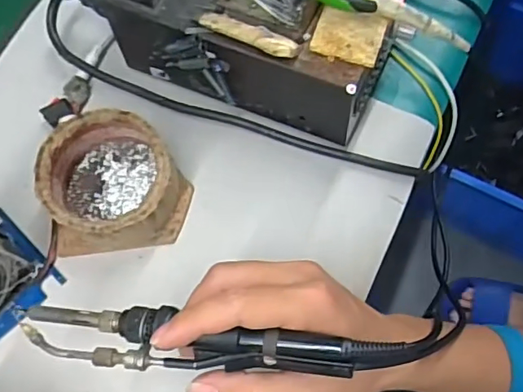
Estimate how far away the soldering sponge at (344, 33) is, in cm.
32.8
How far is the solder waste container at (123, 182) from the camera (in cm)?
35.7
